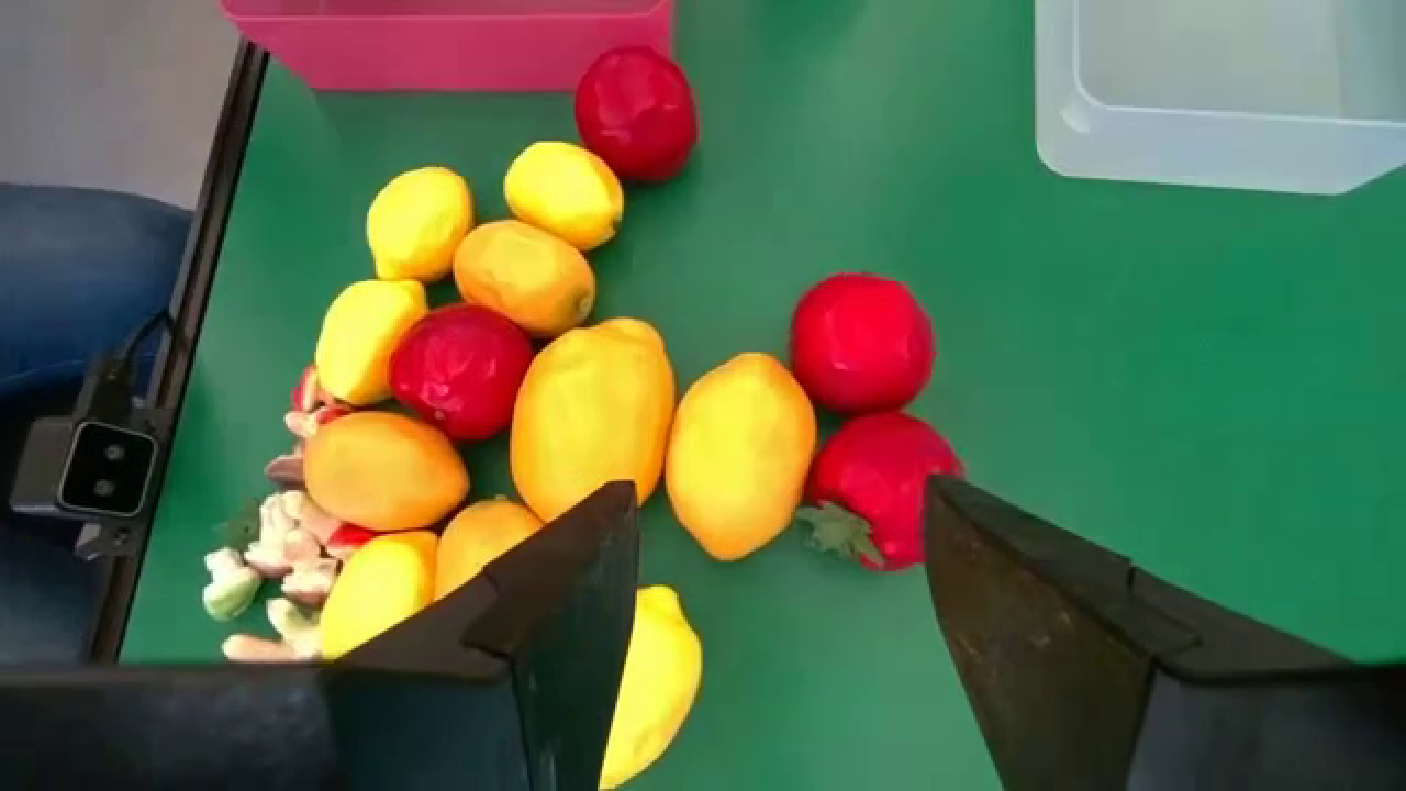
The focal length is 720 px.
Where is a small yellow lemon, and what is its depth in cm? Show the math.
Location: (422, 207)
Edges: (419, 170), (419, 277)
Span in the image = 277 - 170 = 107 px
Real span ~ 5.9 cm
Depth = focal length * real span / span in the image = 720 * 5.9 / 107 = 39.7 cm
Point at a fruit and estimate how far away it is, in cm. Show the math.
Location: (743, 418)
Edges: (711, 554), (765, 355)
Span in the image = sqrt((765 - 711)**2 + (554 - 355)**2) = 206 px
Real span ~ 9.5 cm
Depth = focal length * real span / span in the image = 720 * 9.5 / 206 = 33.2 cm
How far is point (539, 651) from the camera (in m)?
0.06
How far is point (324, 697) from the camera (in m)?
0.04
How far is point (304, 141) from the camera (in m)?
0.46
